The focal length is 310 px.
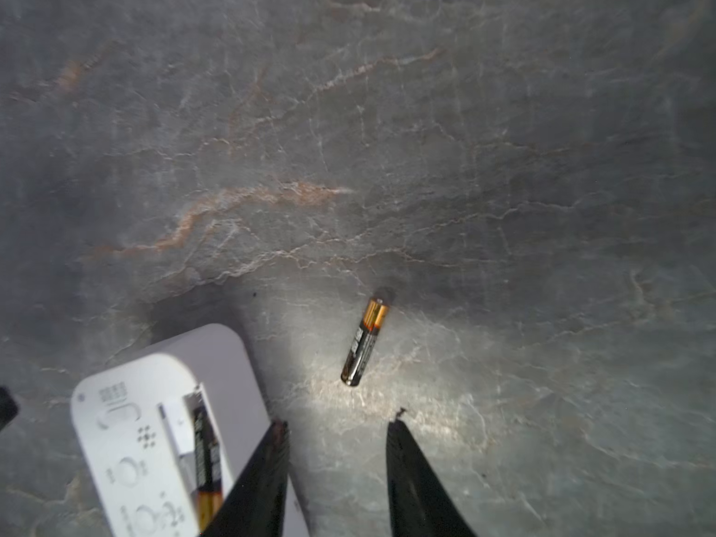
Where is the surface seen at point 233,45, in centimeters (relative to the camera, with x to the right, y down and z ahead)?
(-6.5, -10.8, 15.7)

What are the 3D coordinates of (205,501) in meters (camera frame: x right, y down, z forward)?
(-0.065, 0.092, 0.129)

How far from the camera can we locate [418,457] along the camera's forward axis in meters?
0.082

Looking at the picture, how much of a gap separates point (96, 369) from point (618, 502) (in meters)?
0.296

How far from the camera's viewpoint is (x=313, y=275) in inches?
6.44

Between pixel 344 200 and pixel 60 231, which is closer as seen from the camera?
pixel 344 200

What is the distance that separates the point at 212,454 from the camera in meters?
0.133

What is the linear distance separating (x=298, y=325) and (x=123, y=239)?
0.120 m

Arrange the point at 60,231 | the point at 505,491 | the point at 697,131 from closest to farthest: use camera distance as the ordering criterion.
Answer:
the point at 697,131 < the point at 505,491 < the point at 60,231

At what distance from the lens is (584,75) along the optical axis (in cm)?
13.7

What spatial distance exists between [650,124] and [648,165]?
15mm

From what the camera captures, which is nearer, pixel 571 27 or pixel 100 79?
pixel 571 27

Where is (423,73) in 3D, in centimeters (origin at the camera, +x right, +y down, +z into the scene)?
(3.0, -8.4, 14.5)

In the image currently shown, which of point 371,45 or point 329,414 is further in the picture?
point 329,414

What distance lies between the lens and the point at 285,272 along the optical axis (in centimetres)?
16.6

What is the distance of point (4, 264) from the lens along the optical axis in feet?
0.645

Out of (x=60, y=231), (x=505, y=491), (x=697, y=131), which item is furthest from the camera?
(x=60, y=231)

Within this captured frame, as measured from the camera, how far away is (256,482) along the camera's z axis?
0.236 feet

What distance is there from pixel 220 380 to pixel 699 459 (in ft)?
0.700

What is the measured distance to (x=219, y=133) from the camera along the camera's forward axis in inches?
6.41

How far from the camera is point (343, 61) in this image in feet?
0.491

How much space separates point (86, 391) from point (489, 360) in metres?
0.193

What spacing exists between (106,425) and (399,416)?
14.2cm
